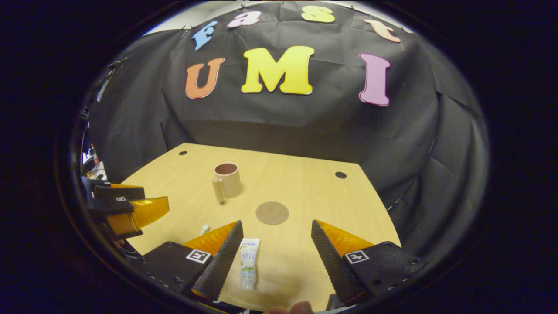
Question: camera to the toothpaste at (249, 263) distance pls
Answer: 19.8 centimeters.

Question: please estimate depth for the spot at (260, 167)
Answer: 58.3 centimeters.

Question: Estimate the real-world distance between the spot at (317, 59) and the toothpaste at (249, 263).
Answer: 85.2 centimeters.

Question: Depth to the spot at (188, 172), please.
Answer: 49.3 centimeters.

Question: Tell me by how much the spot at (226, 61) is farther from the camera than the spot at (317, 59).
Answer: 7.9 centimeters.

